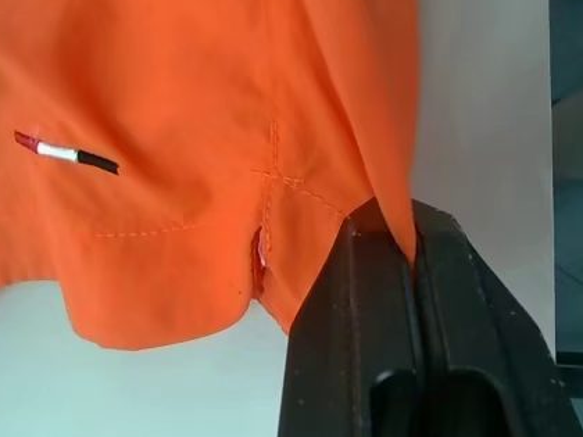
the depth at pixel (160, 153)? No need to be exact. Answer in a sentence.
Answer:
The depth at pixel (160, 153) is 142 mm.
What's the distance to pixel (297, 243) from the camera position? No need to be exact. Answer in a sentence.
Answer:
The camera sees pixel (297, 243) at a depth of 120 mm.
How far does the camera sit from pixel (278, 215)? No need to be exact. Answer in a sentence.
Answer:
The distance from the camera to pixel (278, 215) comes out to 121 mm.
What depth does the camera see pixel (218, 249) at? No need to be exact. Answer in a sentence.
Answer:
The estimated depth of pixel (218, 249) from the camera is 136 mm.
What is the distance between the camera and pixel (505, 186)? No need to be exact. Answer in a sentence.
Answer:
Pixel (505, 186) has a depth from the camera of 128 mm.
